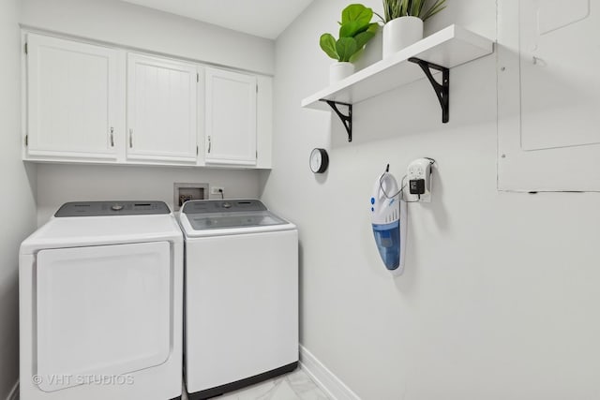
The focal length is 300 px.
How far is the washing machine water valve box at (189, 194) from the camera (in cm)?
252.1
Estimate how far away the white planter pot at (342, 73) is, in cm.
150.9
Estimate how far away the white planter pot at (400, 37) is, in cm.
113.9
